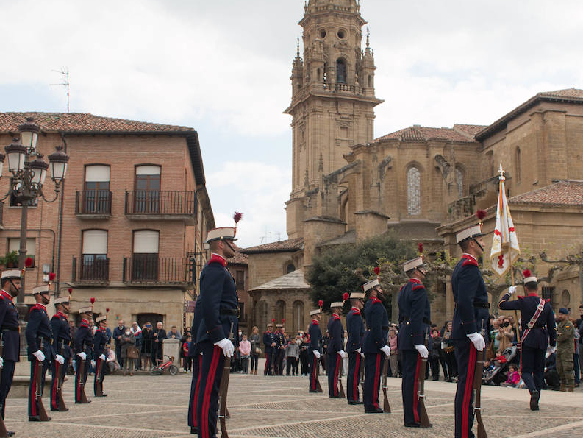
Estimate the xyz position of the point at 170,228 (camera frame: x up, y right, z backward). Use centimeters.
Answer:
(-40, -517, -3617)

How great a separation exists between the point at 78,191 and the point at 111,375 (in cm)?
1072

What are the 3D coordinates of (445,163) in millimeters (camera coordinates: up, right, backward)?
(4052, 11204, -60168)

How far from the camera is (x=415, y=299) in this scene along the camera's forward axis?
1014 centimetres

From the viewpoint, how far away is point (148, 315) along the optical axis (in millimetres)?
35936

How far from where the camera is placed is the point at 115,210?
36.1m

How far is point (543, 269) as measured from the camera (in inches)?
1548

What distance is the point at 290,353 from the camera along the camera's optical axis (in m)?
30.5

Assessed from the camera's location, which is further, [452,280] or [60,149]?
[60,149]

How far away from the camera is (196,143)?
39.0 m

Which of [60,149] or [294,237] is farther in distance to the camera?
[294,237]

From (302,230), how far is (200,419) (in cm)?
6803

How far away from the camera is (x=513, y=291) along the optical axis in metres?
16.6

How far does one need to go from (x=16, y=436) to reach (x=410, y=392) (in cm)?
450

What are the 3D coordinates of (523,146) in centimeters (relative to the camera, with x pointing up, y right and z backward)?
(441, 1404, -5006)

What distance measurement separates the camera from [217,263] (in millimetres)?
7590

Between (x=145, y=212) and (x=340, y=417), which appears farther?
(x=145, y=212)

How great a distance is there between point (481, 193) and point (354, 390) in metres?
44.4

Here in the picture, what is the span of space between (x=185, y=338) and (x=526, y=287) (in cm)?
1750

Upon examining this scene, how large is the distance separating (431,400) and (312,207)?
2230 inches

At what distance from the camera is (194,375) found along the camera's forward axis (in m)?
8.09

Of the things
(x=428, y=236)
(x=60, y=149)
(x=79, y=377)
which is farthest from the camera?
(x=428, y=236)

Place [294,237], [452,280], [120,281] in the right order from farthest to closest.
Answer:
[294,237]
[120,281]
[452,280]
